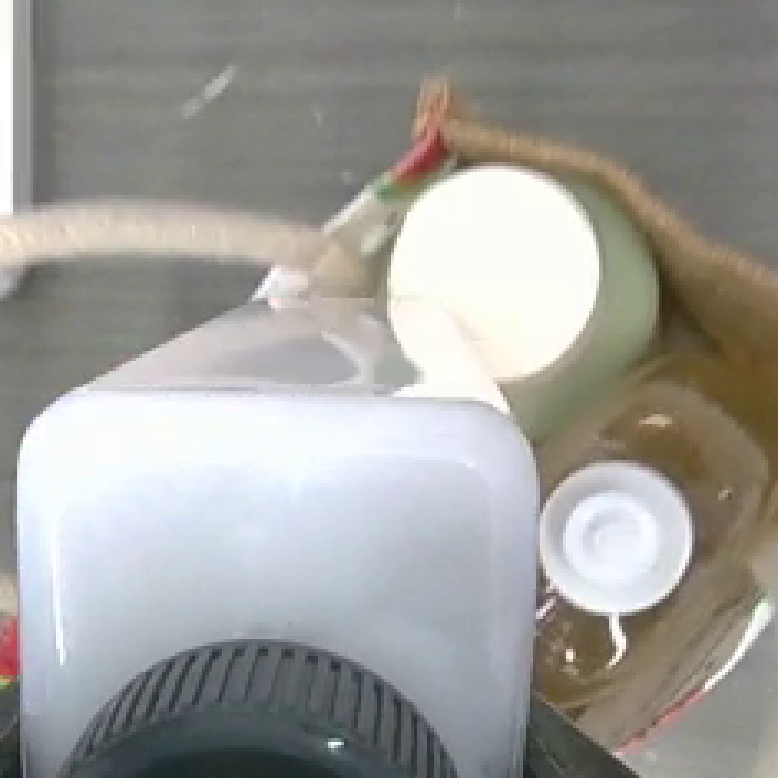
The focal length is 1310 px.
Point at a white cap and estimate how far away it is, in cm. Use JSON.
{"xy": [617, 537], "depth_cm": 24.7}
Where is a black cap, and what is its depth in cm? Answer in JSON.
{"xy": [269, 713], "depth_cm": 9.7}
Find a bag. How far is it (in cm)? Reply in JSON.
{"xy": [759, 379], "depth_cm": 29.5}
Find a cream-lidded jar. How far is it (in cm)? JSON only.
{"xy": [521, 269], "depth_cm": 28.1}
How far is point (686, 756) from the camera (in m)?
0.427
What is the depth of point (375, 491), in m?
0.107
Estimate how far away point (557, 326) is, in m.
0.280
